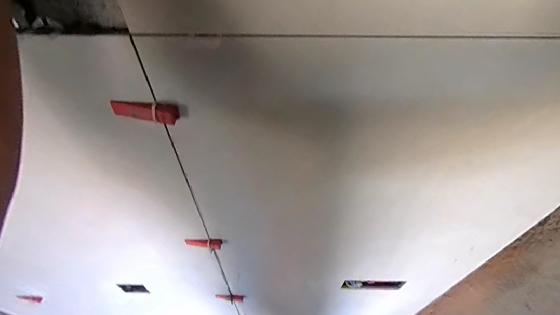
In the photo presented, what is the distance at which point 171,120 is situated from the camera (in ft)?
1.18

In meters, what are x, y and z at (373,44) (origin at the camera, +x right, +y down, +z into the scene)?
(0.117, -0.140, 0.379)

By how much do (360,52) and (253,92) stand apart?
14.9cm

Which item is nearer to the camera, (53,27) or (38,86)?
(53,27)

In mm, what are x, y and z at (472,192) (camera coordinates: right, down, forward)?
(312, 57, 490)

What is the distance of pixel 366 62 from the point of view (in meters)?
0.39

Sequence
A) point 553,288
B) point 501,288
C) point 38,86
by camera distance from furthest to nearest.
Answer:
point 501,288 > point 553,288 > point 38,86

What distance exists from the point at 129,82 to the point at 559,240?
73.6cm

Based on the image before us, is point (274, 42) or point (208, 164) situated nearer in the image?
point (274, 42)

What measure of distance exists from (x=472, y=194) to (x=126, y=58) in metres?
0.54

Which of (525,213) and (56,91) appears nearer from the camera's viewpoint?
(56,91)

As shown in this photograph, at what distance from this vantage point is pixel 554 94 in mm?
340

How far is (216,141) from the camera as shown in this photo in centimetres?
45.7

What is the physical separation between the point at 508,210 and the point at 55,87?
0.69 m

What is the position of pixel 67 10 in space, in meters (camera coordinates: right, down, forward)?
(-0.213, -0.148, 0.304)

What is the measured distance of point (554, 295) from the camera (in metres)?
0.54

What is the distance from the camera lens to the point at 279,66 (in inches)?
15.77

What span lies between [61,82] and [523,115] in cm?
54.5

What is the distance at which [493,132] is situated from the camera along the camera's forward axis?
1.294ft

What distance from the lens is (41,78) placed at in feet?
1.07

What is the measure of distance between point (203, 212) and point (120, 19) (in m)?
0.35

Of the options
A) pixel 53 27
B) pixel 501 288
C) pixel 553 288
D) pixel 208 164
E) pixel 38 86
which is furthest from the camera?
pixel 501 288

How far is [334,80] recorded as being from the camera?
41.6cm
